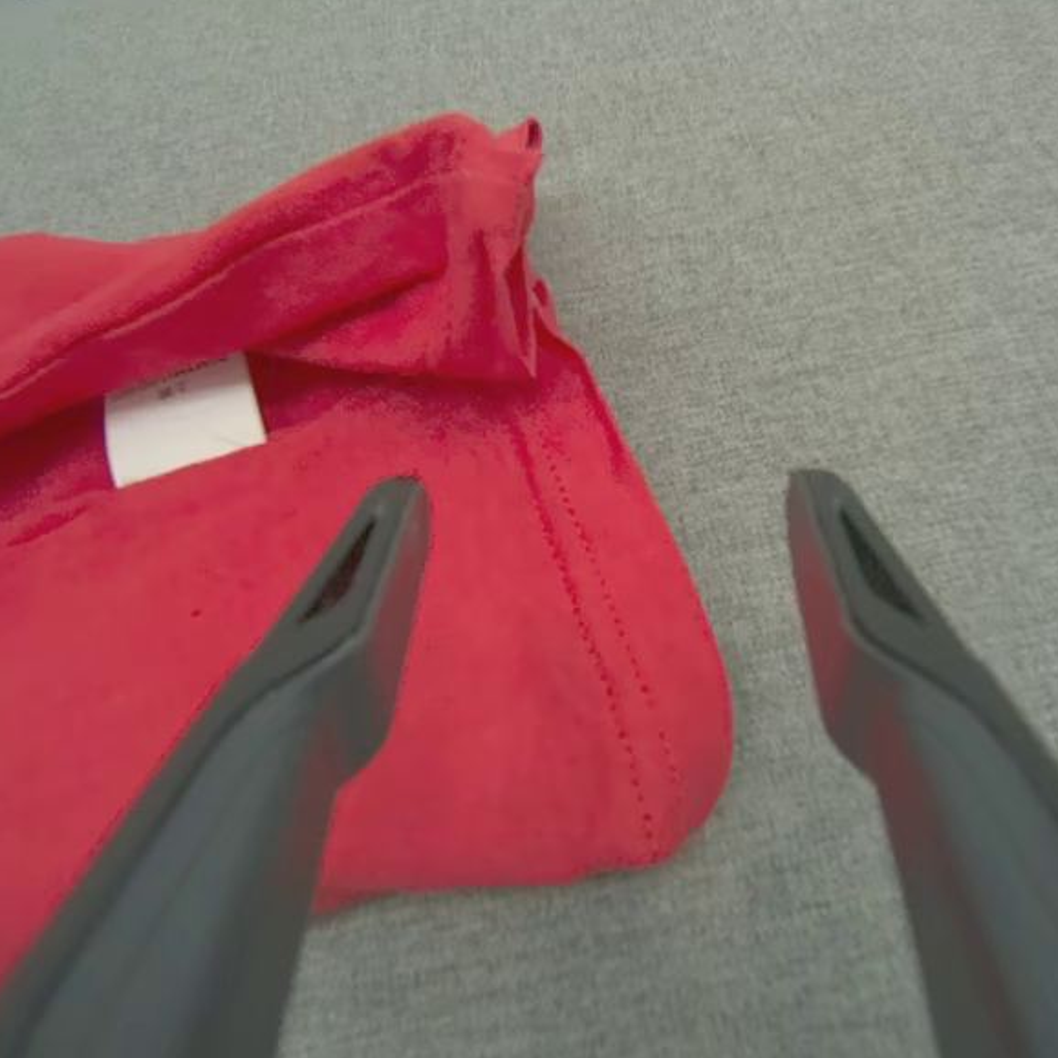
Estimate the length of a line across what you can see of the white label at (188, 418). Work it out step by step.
Physical size ≈ 2.9 cm
Endpoints: (105, 444), (256, 397)
Size in pixels = √((256 - 105)² + (444 - 397)²) = 158 px
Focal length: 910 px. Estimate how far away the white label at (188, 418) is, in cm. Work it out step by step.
Depth = focal length × physical size / size in pixels = 910 × 2.9 / 158 = 16.7 cm
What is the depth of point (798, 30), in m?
0.231
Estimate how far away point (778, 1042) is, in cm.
11.3
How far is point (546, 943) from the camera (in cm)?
12.2
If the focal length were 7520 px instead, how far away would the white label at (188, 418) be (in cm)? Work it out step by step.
Depth = focal length × physical size / size in pixels = 7520 × 2.9 / 158 = 138.0 cm
